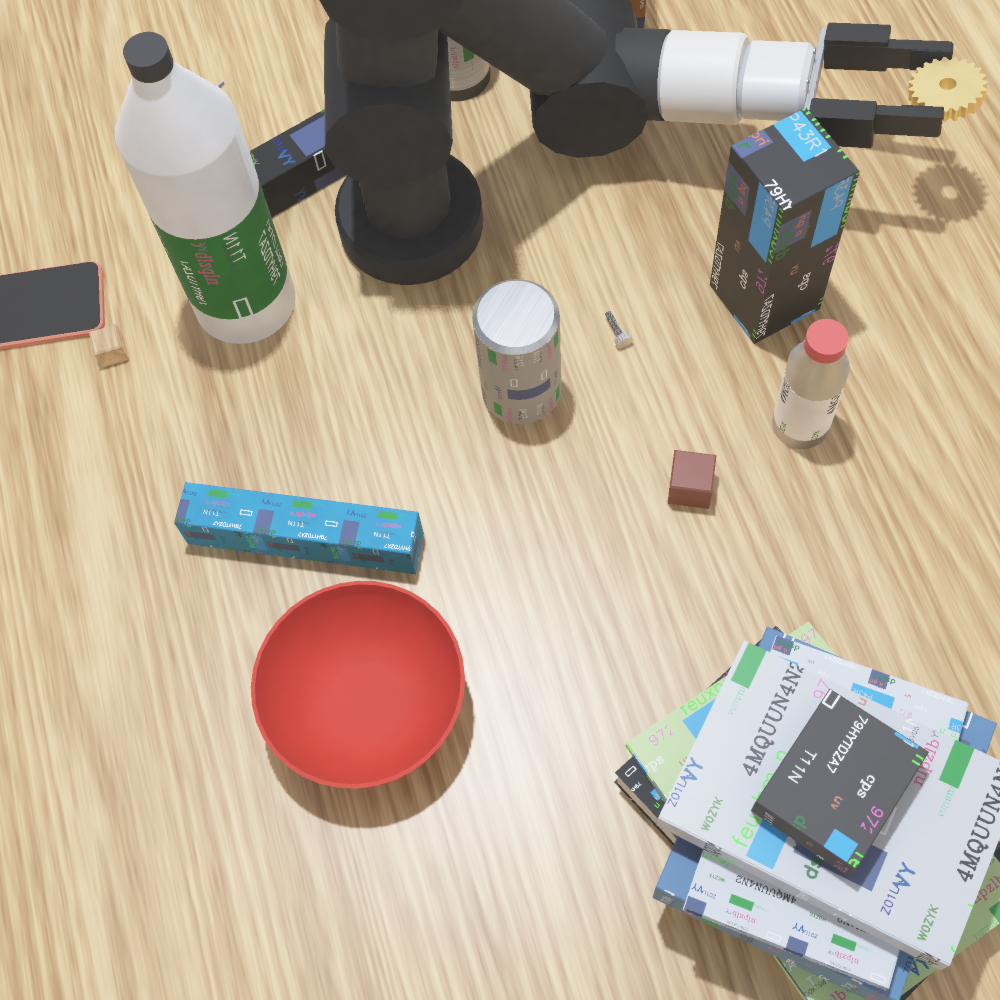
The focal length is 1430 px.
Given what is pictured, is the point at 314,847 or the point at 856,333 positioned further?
the point at 856,333

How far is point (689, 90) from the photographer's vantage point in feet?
3.791

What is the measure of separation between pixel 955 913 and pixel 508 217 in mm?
684

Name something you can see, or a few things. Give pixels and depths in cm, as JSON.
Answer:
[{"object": "can", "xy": [518, 350], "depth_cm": 106.0}, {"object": "book", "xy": [908, 854], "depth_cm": 89.6}]

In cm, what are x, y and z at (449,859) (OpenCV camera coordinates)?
(-3.6, 25.9, 102.9)

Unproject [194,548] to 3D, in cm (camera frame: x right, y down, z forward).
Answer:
(-24.4, 3.9, 113.9)

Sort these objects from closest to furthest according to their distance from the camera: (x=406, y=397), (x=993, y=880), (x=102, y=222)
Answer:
1. (x=993, y=880)
2. (x=406, y=397)
3. (x=102, y=222)

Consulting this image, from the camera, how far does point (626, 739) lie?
105.8cm

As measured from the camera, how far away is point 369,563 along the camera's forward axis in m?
1.114

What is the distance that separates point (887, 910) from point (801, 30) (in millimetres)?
818

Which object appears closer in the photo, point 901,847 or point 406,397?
point 901,847

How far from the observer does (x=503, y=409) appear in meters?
1.148

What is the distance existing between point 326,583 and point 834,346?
0.427 m

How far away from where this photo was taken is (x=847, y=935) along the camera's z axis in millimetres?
901

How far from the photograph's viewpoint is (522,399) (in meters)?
1.126

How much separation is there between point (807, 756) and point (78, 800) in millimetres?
536

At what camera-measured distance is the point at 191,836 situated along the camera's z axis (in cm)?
104.5

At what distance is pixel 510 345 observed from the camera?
3.478 ft
